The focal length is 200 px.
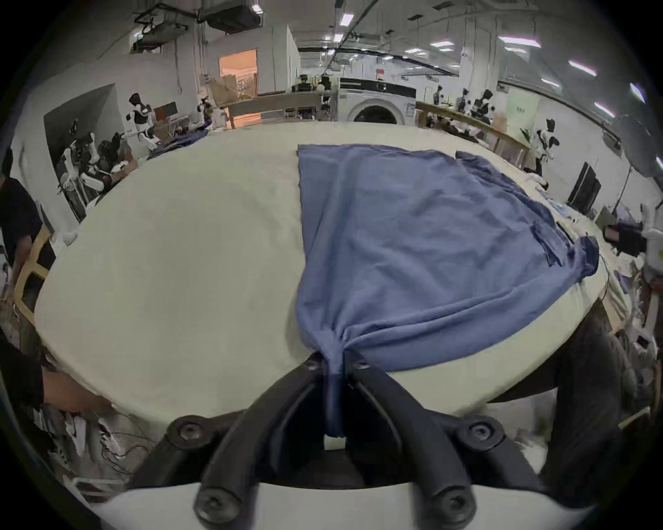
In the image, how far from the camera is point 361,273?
0.183m

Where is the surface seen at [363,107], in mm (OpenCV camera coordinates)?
(223, -1117, 1087)

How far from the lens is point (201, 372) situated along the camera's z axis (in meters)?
0.114

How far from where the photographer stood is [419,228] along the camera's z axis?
0.226 meters

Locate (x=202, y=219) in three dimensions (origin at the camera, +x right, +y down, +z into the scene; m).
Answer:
(-0.177, -0.064, 0.227)

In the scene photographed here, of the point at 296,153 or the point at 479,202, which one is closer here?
the point at 479,202

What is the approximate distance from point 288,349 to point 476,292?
0.199 metres

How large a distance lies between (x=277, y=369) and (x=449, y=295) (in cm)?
17.5

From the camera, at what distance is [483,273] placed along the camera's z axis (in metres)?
0.189

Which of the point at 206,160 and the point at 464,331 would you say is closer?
the point at 464,331

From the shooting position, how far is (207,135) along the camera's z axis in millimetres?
730

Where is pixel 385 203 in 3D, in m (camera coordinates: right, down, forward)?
(0.073, -0.085, 0.252)

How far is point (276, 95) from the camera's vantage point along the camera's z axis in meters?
1.005

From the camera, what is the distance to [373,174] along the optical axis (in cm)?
30.4

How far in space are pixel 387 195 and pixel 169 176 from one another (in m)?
0.520

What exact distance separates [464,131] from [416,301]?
494.2 centimetres

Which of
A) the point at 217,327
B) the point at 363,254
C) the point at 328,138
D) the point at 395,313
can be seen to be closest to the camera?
the point at 217,327

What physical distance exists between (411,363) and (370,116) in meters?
1.567

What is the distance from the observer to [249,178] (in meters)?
0.304

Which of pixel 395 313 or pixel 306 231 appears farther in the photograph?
pixel 306 231

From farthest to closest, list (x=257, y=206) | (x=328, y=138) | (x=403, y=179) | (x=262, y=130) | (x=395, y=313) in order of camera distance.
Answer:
(x=262, y=130) > (x=328, y=138) > (x=403, y=179) > (x=257, y=206) > (x=395, y=313)

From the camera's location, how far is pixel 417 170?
334mm

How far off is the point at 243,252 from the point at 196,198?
0.609 ft
